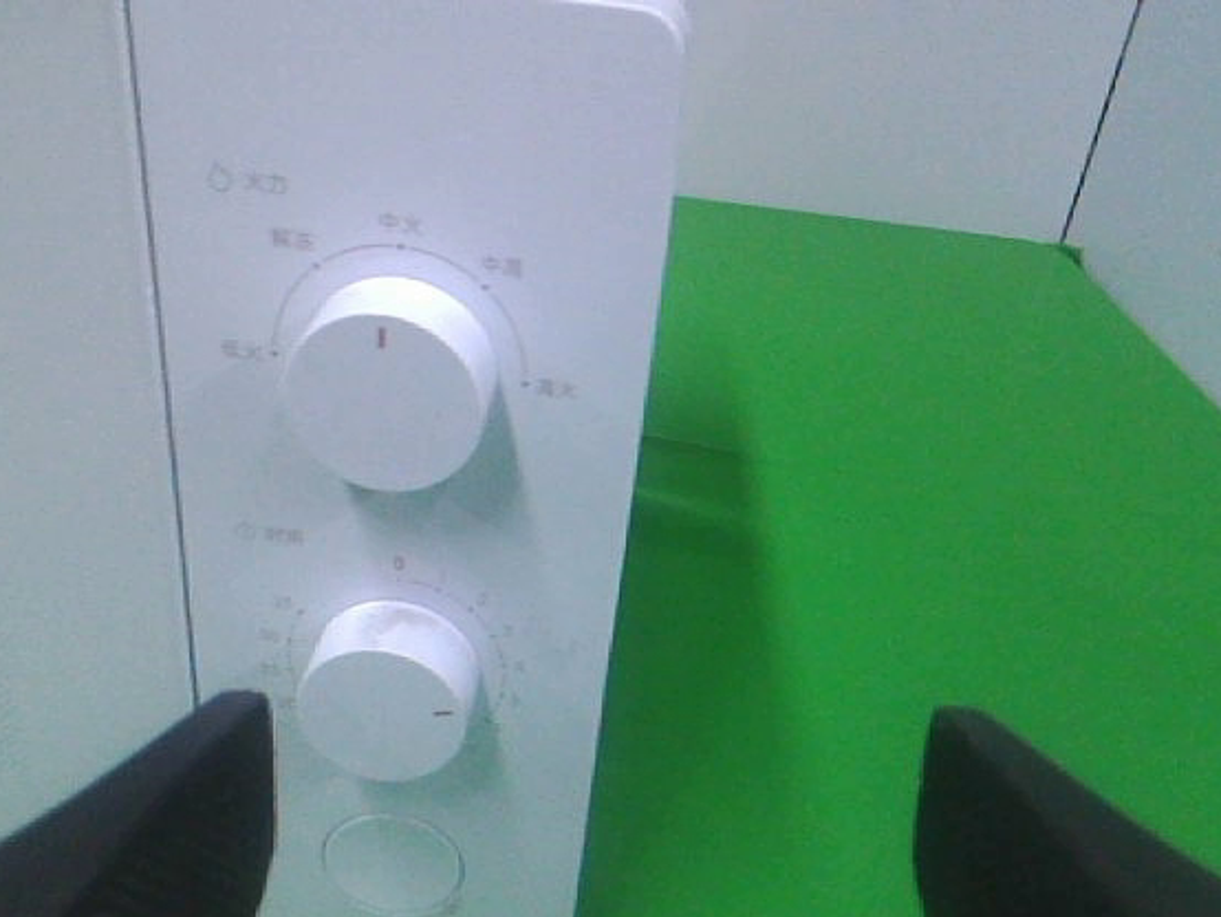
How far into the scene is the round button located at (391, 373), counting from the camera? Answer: About 197 millimetres
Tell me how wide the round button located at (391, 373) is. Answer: About 36 millimetres
